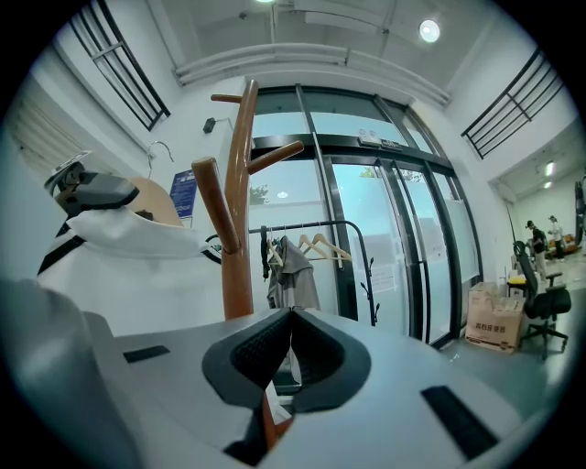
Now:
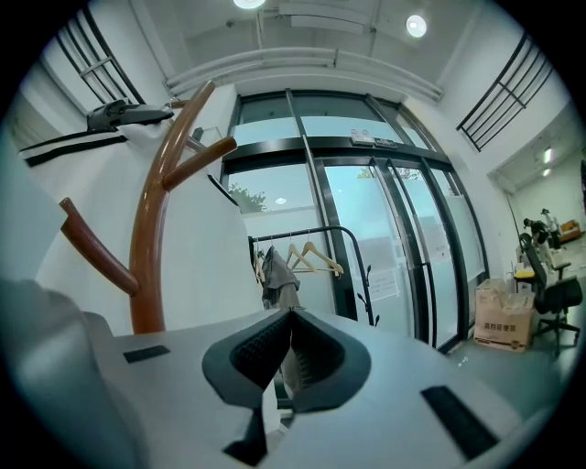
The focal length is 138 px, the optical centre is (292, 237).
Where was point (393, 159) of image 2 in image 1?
[397, 161]
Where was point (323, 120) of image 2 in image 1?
[331, 117]
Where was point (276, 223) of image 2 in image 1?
[285, 216]
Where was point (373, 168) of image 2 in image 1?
[378, 168]
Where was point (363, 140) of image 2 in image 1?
[371, 141]
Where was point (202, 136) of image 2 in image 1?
[214, 127]
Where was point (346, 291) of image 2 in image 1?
[348, 285]
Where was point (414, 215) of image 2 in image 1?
[414, 216]
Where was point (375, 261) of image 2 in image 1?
[376, 256]
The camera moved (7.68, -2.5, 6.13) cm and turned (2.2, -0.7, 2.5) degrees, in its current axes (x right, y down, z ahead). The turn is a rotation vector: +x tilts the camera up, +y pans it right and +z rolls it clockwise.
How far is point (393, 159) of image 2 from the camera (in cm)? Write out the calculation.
Same point in image 1: (397, 161)
Lens distortion: too large to triangulate
Depth by eye ~ 135.6 cm
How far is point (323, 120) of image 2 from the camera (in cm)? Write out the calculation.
Same point in image 1: (331, 117)
Lens distortion: too large to triangulate
Depth by eye ~ 152.3 cm
